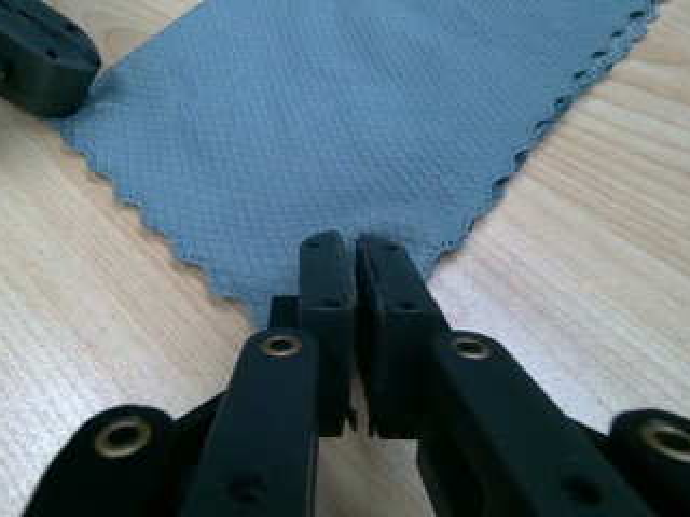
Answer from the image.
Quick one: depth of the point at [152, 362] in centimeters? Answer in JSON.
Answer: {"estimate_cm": 10.4}
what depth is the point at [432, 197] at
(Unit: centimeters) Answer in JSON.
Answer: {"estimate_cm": 11.6}
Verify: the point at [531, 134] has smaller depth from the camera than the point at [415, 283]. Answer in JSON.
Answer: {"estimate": false}
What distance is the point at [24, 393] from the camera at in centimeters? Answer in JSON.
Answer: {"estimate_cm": 9.9}
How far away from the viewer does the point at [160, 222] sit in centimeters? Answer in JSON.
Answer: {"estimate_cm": 11.3}
